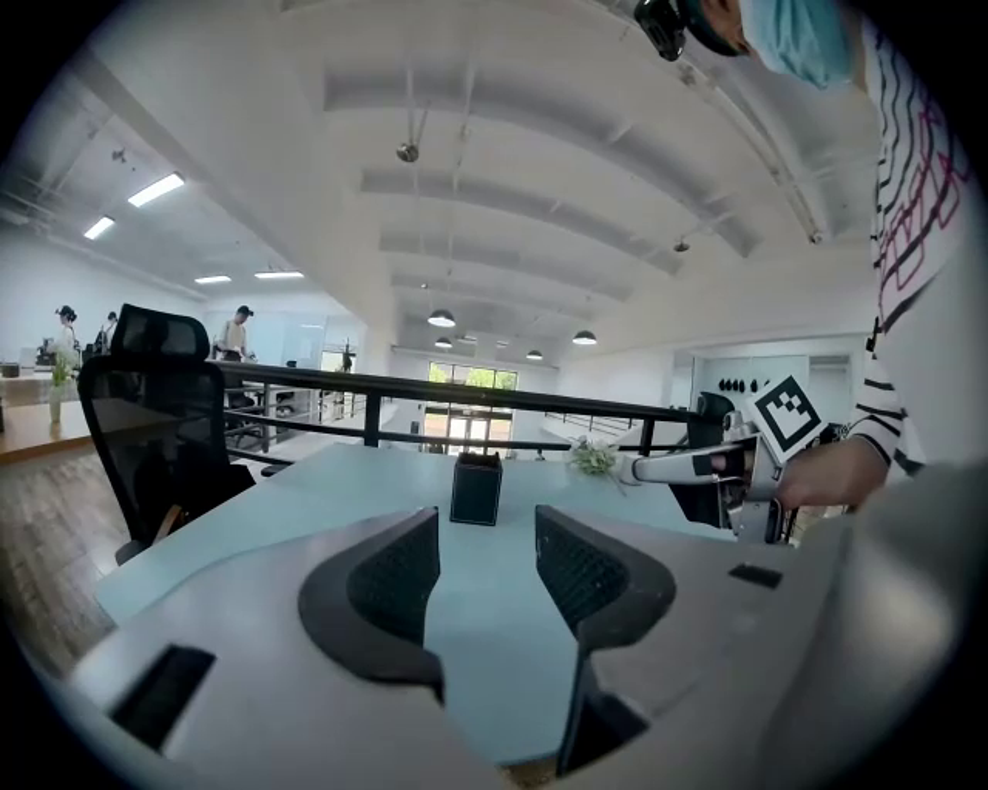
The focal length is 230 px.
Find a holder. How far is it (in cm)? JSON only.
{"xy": [477, 491], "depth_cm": 42.2}
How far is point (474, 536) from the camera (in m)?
0.39
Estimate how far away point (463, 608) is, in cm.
22.9
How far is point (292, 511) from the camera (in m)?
0.34
